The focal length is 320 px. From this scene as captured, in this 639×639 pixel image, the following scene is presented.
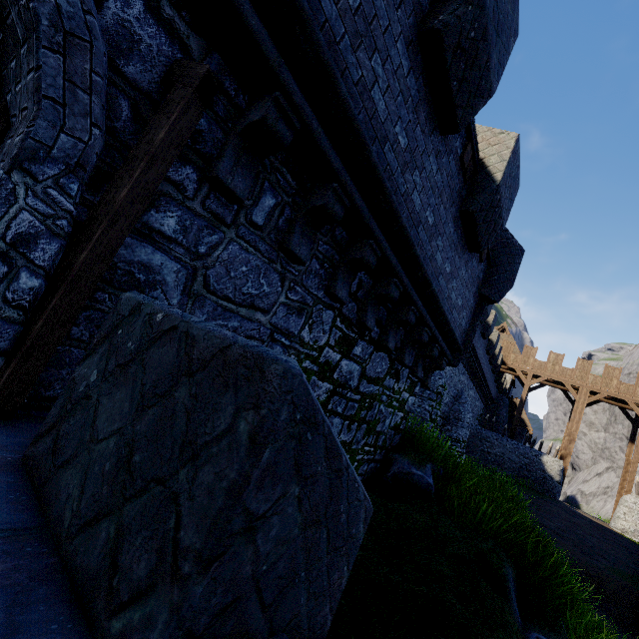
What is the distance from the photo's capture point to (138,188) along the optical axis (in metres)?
2.08

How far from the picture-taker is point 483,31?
3723 mm

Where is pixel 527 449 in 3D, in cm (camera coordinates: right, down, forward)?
(1785, 1117, 2739)

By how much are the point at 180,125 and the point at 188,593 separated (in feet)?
8.32

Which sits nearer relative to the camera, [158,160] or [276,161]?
[158,160]

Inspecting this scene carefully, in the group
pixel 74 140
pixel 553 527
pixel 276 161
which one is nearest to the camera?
pixel 74 140

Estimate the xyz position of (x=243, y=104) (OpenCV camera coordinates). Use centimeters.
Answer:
(-64, -181, 269)

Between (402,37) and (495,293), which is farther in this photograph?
(495,293)

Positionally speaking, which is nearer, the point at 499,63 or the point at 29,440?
the point at 29,440

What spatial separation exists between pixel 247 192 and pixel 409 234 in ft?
8.32

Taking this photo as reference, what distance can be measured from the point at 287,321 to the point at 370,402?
3080 millimetres

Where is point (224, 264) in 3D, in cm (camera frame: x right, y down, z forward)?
(-87, -50, 291)

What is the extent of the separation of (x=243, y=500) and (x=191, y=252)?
2195 mm

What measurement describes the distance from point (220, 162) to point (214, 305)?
1196 mm

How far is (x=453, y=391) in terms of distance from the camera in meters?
23.0

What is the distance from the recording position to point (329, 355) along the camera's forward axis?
459cm

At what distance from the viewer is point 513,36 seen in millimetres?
4438

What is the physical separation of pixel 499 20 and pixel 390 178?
2.40 m

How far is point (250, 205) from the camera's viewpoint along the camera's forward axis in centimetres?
298

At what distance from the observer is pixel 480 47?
3.82 meters

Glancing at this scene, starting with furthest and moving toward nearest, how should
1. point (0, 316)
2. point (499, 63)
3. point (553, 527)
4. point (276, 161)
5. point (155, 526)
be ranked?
point (553, 527) → point (499, 63) → point (276, 161) → point (0, 316) → point (155, 526)

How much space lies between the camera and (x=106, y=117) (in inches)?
79.3

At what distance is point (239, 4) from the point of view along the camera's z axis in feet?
6.82
